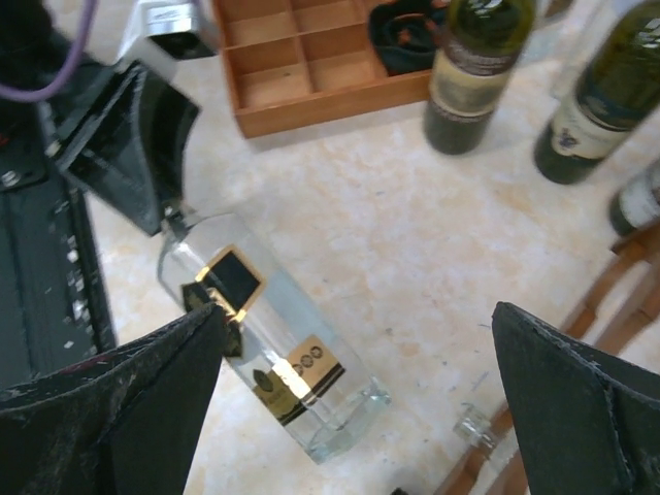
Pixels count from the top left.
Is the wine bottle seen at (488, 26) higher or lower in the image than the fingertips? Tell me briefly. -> The wine bottle seen at (488, 26) is higher in the image.
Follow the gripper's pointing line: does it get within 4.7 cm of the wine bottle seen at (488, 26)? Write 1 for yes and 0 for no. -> 0
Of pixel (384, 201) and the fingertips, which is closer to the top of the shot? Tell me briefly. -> Pixel (384, 201) is nearer the top of the shot than the fingertips.
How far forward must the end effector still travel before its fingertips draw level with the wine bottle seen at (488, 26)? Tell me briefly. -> About 27 cm along the axis.
